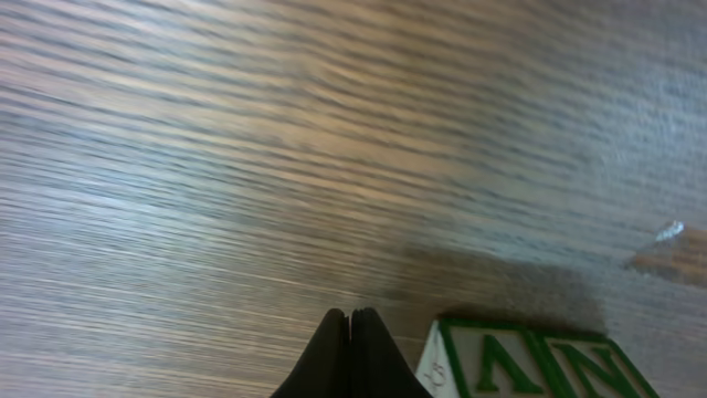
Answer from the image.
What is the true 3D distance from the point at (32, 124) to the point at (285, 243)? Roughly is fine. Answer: around 65 millimeters
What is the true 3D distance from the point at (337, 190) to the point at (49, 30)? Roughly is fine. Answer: around 69 millimeters
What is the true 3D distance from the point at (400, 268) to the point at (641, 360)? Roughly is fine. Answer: around 96 millimeters
